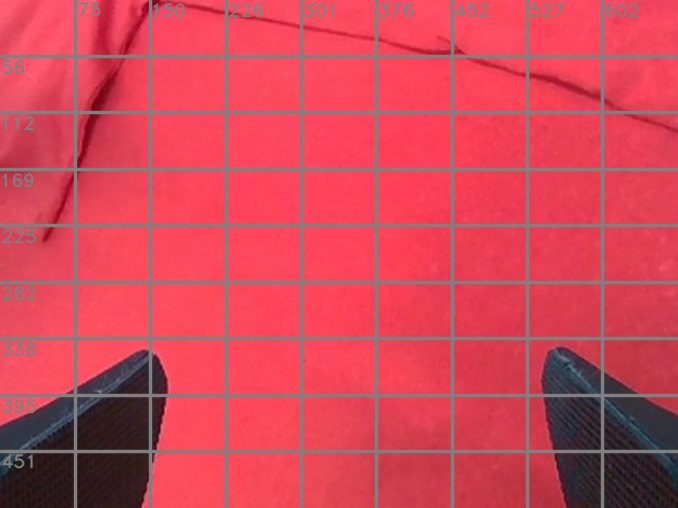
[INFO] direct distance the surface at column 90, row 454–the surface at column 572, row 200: 19cm
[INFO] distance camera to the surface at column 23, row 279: 38cm
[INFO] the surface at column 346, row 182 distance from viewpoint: 30cm
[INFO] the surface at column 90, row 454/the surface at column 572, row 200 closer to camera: the surface at column 90, row 454
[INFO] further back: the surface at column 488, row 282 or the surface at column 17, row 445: the surface at column 488, row 282
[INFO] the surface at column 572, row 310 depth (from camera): 25cm
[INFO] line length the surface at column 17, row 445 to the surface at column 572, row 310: 20cm
